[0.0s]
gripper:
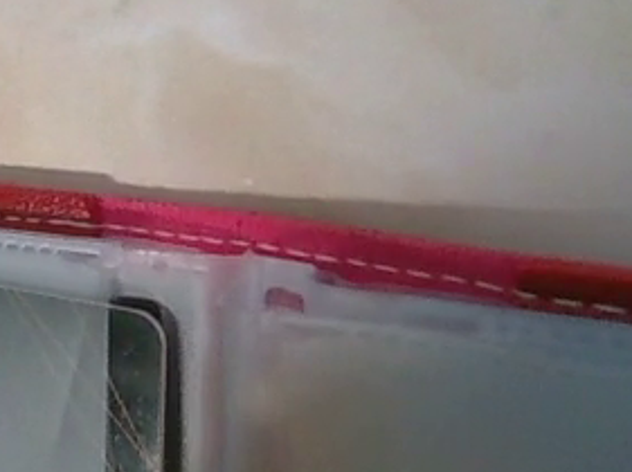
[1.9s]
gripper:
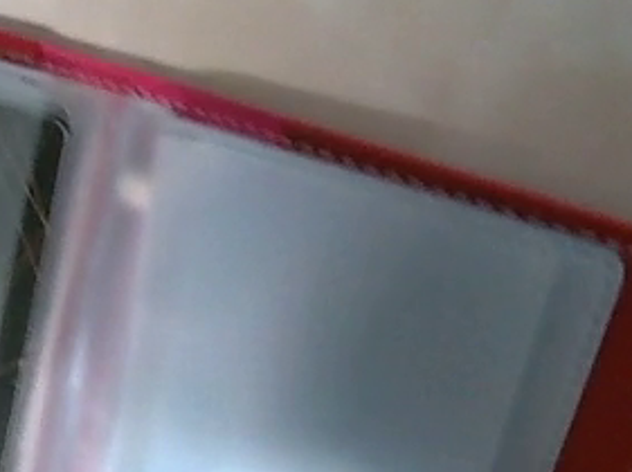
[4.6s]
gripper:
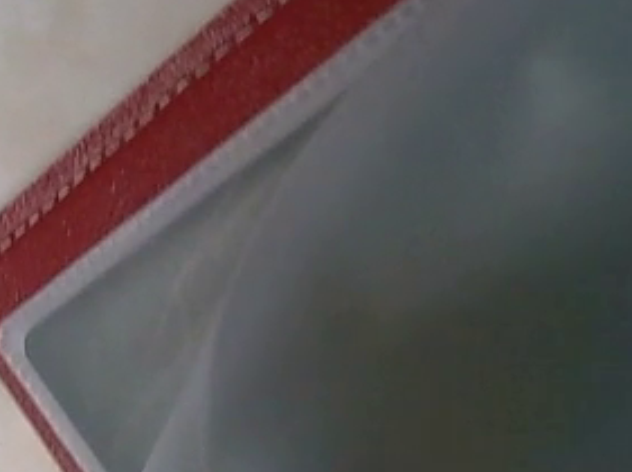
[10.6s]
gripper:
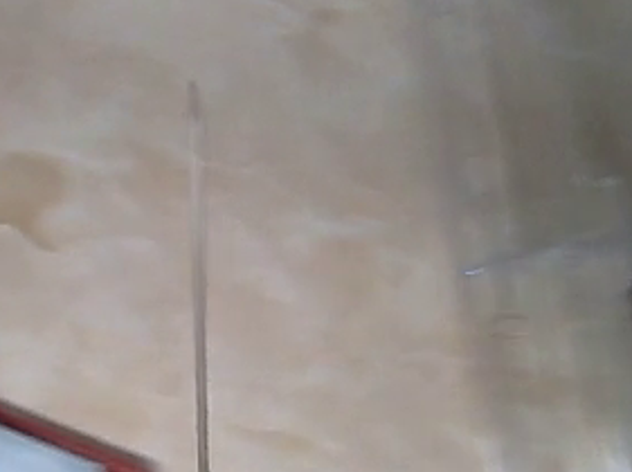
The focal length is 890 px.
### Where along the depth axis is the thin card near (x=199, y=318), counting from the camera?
That's 10.4 inches.

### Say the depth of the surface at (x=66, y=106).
It's 10.8 inches away.

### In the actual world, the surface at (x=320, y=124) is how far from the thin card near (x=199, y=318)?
Around 2.7 inches.

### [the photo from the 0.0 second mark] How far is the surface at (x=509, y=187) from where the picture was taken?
3.0 inches or so.

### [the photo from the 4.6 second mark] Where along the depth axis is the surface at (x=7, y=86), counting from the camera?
The depth is 4.3 inches.

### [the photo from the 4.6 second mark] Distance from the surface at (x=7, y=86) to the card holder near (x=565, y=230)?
That's roughly 2.7 inches.

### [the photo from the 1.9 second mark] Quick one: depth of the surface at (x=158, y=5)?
It's about 5.0 inches away.

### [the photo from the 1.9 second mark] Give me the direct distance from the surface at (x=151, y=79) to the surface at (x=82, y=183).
Looks like 0.8 inches.

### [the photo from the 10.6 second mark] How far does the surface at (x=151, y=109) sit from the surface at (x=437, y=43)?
Roughly 3.5 inches in a straight line.

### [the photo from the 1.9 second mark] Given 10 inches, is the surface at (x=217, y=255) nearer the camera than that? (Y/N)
Y.

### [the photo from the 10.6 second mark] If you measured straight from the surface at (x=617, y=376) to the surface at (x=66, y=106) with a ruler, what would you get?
Estimated: 7.2 inches.

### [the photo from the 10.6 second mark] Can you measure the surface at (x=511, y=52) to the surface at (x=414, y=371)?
Around 3.9 inches, point to point.

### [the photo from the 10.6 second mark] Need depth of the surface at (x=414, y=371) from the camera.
Around 10.3 inches.

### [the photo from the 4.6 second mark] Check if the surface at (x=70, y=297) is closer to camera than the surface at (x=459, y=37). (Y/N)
N.

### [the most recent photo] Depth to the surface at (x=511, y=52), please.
10.8 inches, roughly.

